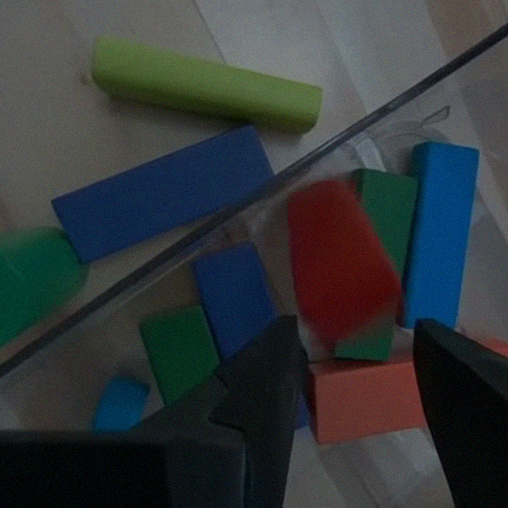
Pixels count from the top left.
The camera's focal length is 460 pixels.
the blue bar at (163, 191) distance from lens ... 16 cm
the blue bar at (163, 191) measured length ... 7 cm
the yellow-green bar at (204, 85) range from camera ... 15 cm
